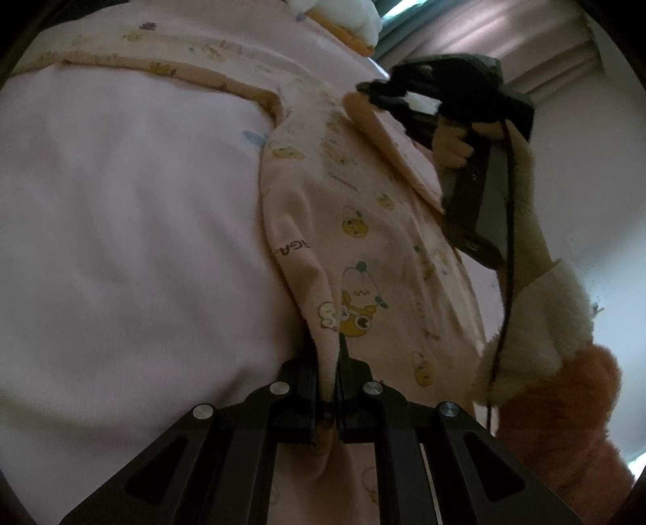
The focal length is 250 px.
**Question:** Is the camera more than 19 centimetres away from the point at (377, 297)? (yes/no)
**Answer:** no

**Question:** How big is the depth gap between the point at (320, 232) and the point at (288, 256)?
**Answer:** 2.7 centimetres

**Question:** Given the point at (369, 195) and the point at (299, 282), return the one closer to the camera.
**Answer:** the point at (299, 282)

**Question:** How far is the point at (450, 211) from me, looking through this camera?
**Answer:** 8.7 centimetres

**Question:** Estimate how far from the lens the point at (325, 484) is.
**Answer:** 7.8 centimetres

